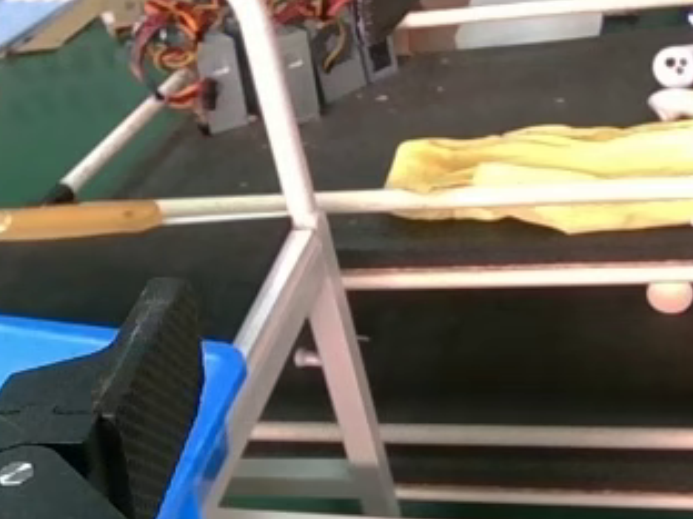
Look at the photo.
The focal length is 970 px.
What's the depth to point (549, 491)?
about 4.5 ft
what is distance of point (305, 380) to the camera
about 4.2 ft
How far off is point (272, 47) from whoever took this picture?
about 2.5 ft
